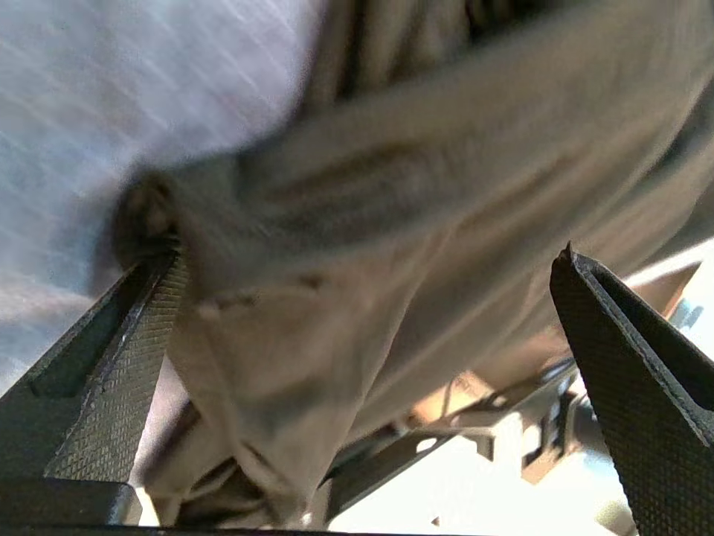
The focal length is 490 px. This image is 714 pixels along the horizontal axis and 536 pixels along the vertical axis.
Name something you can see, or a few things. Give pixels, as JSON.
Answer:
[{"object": "bed", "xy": [5, 111]}]

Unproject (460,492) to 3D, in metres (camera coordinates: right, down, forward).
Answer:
(0.098, 0.215, 0.463)

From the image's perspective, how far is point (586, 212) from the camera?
22.1 cm

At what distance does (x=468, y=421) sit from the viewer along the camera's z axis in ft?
1.76

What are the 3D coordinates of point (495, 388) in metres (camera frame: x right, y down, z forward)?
(0.166, 0.145, 0.587)

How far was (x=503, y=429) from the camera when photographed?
0.53 metres

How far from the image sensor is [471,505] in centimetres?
45.5

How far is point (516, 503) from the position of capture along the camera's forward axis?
46.1 centimetres

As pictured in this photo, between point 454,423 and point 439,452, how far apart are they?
0.05m

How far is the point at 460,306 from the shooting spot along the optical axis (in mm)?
208

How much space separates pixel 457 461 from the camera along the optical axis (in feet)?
1.61

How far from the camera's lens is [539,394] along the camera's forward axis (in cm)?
58.0
